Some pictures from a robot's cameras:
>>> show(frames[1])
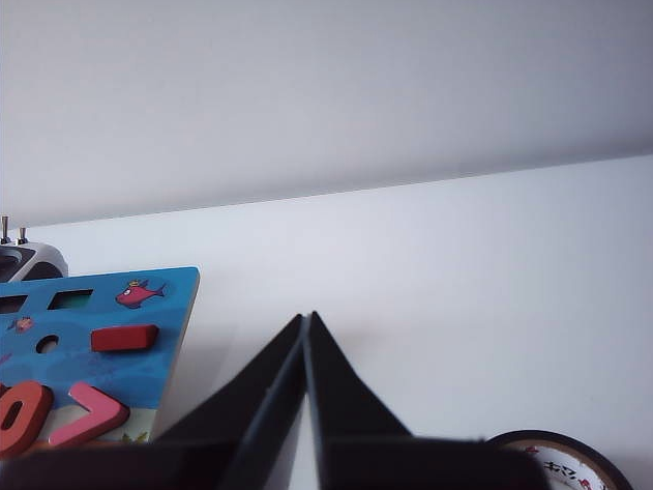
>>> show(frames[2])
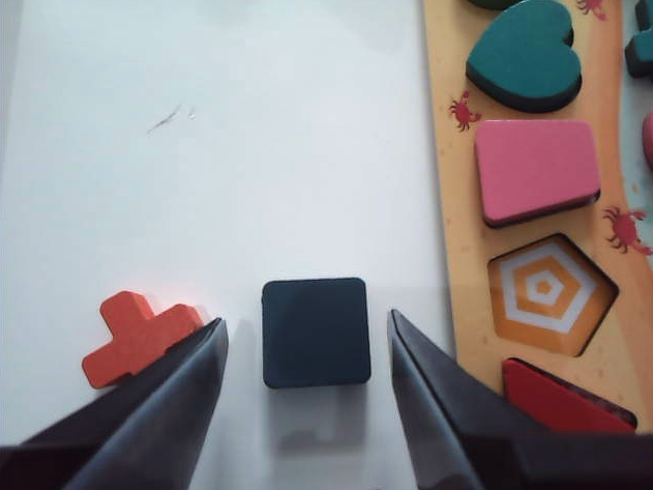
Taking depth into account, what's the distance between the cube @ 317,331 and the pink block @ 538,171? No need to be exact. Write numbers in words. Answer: Three inches.
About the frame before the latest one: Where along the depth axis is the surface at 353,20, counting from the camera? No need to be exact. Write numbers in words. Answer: Twenty inches.
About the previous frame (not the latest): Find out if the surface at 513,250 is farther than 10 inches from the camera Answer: Yes.
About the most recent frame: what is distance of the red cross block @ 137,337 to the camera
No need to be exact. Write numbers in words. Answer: Six inches.
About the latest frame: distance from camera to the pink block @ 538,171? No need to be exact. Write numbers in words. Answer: Six inches.
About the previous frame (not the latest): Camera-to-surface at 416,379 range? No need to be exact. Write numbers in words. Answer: Twelve inches.
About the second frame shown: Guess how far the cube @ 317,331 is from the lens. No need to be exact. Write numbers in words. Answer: Five inches.
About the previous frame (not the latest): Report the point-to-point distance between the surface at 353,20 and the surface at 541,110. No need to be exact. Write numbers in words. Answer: Nine inches.
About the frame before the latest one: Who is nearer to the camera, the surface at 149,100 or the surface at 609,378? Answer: The surface at 609,378.
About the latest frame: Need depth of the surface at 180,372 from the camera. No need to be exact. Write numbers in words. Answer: Three inches.
